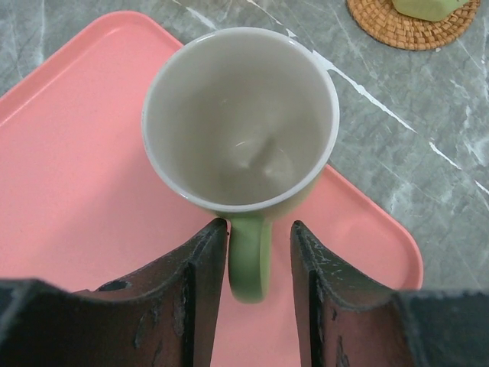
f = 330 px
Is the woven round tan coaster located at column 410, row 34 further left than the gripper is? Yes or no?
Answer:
no
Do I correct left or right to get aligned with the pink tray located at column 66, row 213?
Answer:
left
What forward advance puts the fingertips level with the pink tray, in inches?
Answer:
1.8 in
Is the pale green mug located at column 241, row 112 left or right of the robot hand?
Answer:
left
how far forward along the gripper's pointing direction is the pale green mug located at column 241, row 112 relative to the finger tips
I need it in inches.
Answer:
2.4 in
